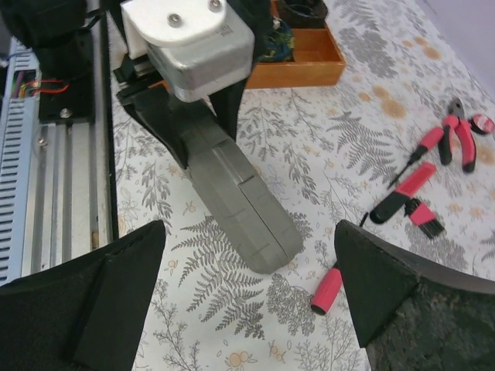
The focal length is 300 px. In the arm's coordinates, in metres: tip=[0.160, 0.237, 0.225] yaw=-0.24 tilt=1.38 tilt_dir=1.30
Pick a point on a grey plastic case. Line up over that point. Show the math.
Grey plastic case: at (260, 229)
Going straight down, the gripper lands at: (223, 299)
Offset right in the picture ≈ 0.023 m
Offset up in the picture ≈ 0.037 m
Picture right, in the arm's axes = (cos(yaw), sin(yaw)) = (cos(-0.24), sin(-0.24)) = (0.971, -0.238)
Picture up, in the arm's axes = (-sin(yaw), cos(yaw)) = (0.238, 0.971)
Move = offset right × picture right + offset up × picture up = 0.023 × (0.971, -0.238) + 0.037 × (0.238, 0.971) = (0.031, 0.030) m
Target = tip + move = (0.160, 0.237) + (0.031, 0.030) = (0.191, 0.267) m
Length of the move = √(0.031² + 0.030²) = 0.043 m
Lined up to begin with (within 0.02 m)? 0.043 ≥ 0.02, so no
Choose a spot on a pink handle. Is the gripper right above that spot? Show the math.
Pink handle: at (329, 287)
Going straight down, the gripper lands at: (223, 299)
Offset right in the picture ≈ 0.120 m
Offset up in the picture ≈ 0.012 m
Picture right, in the arm's axes = (cos(yaw), sin(yaw)) = (cos(-0.24), sin(-0.24)) = (0.971, -0.238)
Picture up, in the arm's axes = (-sin(yaw), cos(yaw)) = (0.238, 0.971)
Move = offset right × picture right + offset up × picture up = 0.120 × (0.971, -0.238) + 0.012 × (0.238, 0.971) = (0.119, -0.017) m
Target = tip + move = (0.160, 0.237) + (0.119, -0.017) = (0.279, 0.220) m
Length of the move = √(0.119² + (-0.017)²) = 0.120 m
Lined up (within 0.02 m)? 0.120 ≥ 0.02, so no
